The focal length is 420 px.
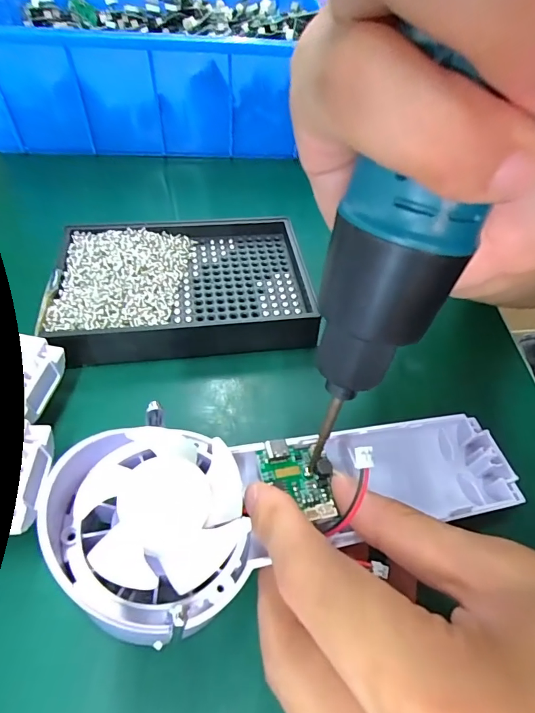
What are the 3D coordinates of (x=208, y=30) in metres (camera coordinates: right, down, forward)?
(-0.052, -0.288, 0.366)

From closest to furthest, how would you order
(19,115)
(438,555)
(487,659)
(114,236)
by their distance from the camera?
(487,659), (438,555), (114,236), (19,115)

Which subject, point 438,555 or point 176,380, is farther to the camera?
point 176,380

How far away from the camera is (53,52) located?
0.275 m

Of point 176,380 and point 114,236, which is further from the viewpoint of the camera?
point 114,236

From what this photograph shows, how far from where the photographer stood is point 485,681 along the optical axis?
73 mm

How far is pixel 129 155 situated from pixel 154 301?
7.48 inches

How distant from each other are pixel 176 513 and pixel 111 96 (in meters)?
0.308

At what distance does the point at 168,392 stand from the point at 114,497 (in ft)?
0.286

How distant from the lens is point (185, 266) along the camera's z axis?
24.2 cm

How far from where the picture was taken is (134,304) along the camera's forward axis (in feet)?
0.705

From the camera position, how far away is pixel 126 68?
286mm

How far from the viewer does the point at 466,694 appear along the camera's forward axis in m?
0.071

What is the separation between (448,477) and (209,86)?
30.7cm

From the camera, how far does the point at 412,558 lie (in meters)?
0.124

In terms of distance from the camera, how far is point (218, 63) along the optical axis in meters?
0.291

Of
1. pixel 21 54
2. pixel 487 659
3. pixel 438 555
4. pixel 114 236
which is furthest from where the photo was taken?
pixel 21 54

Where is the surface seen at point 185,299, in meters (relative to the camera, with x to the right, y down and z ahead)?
(-0.045, -0.031, 0.228)

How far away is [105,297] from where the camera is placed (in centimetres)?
21.2

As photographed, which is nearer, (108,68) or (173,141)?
(108,68)

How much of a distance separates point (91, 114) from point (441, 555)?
357mm

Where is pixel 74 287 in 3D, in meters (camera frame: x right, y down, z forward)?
(-0.101, -0.036, 0.216)

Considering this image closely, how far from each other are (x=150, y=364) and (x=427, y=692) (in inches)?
6.96
